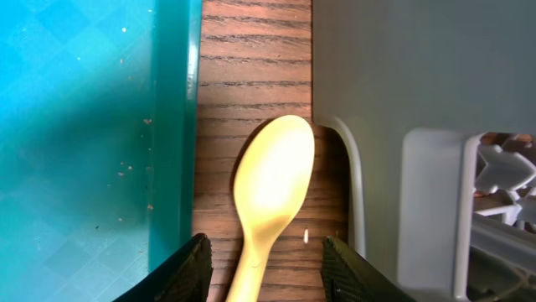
Query: How far off is the yellow spoon at (272,177) from whoever took this picture? I need it in mm.
Result: 112
Query: What's the image-vertical offset of the yellow spoon at (272,177) from the gripper's line in the wrist camera? I need it in mm. Positive means up.
Result: 14
Query: Tell me the sideways offset of the yellow spoon at (272,177) relative to the end effector. I need it in mm. Count right as positive.
Result: 3
